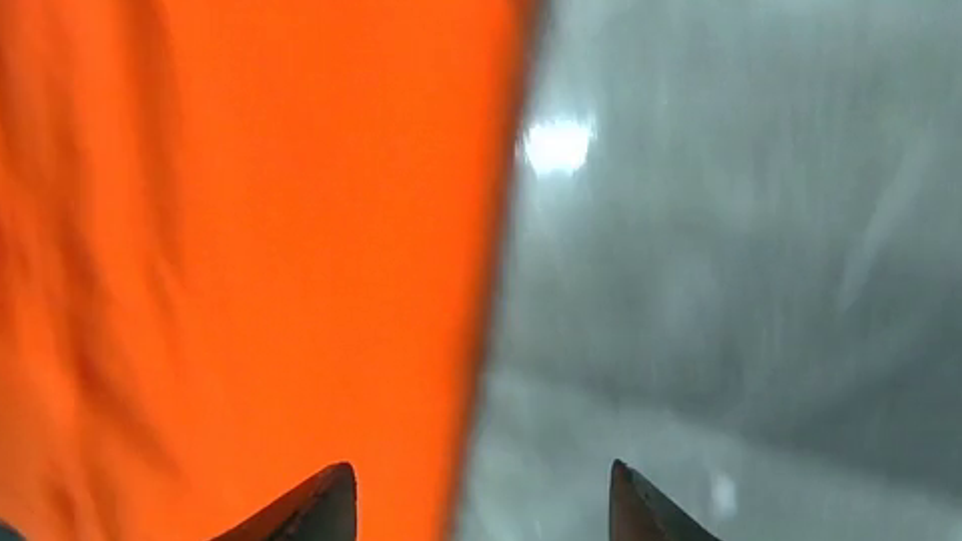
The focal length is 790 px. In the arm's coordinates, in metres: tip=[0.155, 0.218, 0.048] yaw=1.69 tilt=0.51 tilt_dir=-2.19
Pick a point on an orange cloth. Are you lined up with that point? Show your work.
Orange cloth: pixel (181, 157)
Spot straight below the gripper: (544, 398)
Gap right in the picture ≈ -0.082 m
Gap up in the picture ≈ 0.049 m
Picture right, in the arm's axes = (cos(yaw), sin(yaw)) = (cos(1.69), sin(1.69)) = (-0.119, 0.993)
Picture up, in the arm's axes = (-sin(yaw), cos(yaw)) = (-0.993, -0.119)
Move = gap right · picture right + gap up · picture up = -0.082 · (-0.119, 0.993) + 0.049 · (-0.993, -0.119) = (-0.039, -0.087) m
New position = tip + move = (0.155, 0.218) + (-0.039, -0.087) = (0.116, 0.131) m
Length of the move = √((-0.039)² + (-0.087)²) = 0.095 m
Lined up (within 0.02 m)? 0.095 ≥ 0.02, so no
